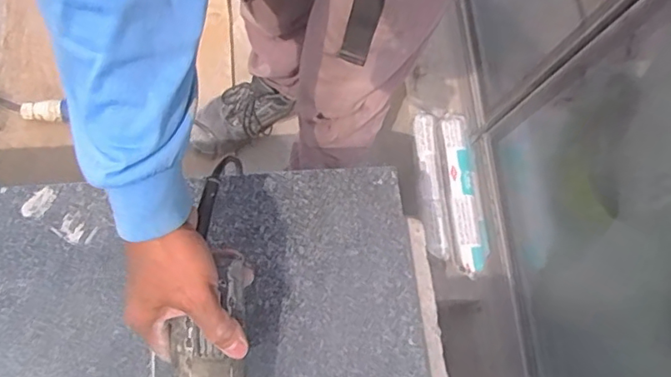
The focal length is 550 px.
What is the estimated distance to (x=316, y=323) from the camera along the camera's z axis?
0.523 meters

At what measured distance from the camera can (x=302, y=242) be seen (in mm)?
542

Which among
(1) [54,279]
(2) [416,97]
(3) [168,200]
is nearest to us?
(3) [168,200]

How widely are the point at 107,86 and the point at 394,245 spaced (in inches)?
13.13

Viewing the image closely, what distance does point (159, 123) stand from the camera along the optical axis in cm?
32.8

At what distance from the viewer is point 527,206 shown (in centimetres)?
93.7

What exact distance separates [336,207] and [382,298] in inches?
3.92

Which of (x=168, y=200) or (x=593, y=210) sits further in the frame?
(x=593, y=210)

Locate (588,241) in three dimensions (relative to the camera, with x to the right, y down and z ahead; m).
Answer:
(0.376, 0.083, 0.902)

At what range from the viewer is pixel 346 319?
1.737 ft

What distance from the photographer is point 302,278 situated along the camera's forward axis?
0.533 metres

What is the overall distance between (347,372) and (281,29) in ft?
1.803

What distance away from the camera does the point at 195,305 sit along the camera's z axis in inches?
14.46

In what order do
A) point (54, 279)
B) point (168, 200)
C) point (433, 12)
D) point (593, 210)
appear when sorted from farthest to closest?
point (593, 210)
point (433, 12)
point (54, 279)
point (168, 200)

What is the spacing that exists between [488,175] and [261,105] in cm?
45.3

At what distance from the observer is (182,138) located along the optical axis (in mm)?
348

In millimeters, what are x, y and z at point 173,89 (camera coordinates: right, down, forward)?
(-100, -61, 328)

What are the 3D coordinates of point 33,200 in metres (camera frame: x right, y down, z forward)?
(-0.301, 0.011, 0.508)

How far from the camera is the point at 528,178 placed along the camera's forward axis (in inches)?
36.93

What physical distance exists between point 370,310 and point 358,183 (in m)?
0.129

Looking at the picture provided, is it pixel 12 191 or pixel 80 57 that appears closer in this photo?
pixel 80 57

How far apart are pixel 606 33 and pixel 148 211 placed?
57.8 centimetres

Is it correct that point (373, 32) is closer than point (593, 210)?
Yes
